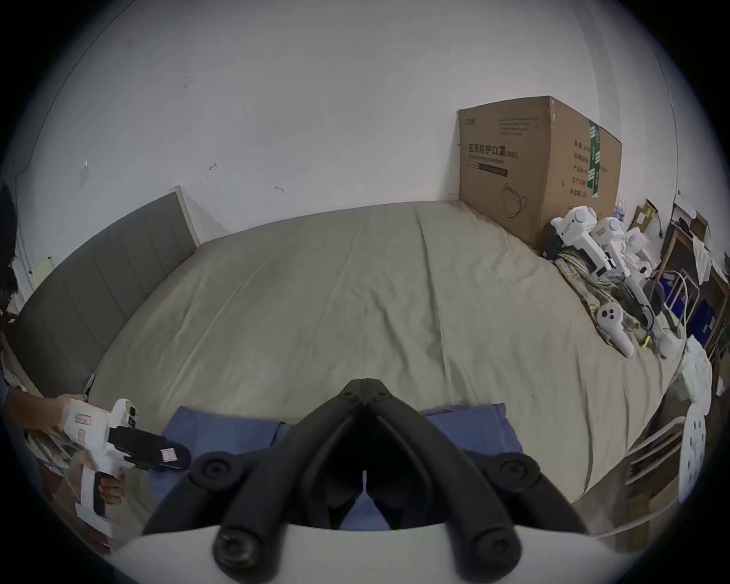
In camera coordinates, the spot at (522, 411) has a depth of 206 mm.
Going straight from the spot at (484, 282) to the spot at (289, 317) covers 423 mm.
The distance between the lens and the spot at (319, 456) is 56 mm.
The distance separating the spot at (194, 241) and the spot at (366, 144) is roughly 1066 mm.
The spot at (484, 282) sits deeper in the scene than the spot at (258, 430), by 225 mm.
